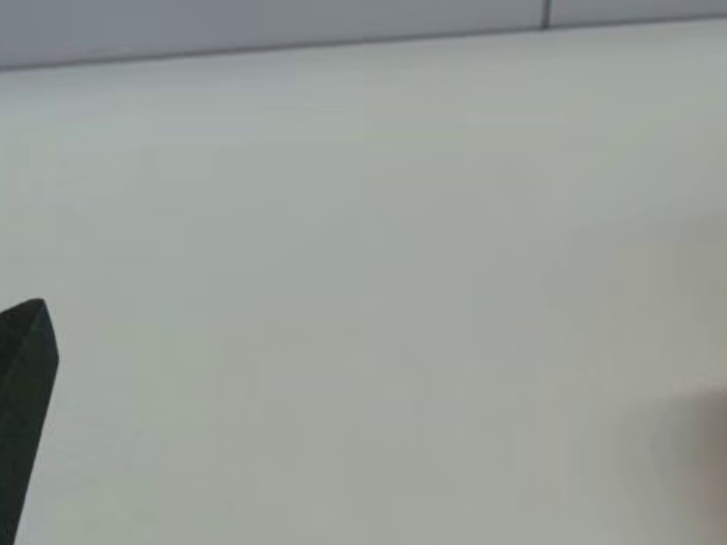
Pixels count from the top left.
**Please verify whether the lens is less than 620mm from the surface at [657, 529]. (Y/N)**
Y

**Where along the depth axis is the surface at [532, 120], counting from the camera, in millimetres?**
Around 673mm.

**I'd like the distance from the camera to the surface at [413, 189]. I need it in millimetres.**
Roughly 629mm.

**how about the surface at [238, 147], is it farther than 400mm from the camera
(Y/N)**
Y

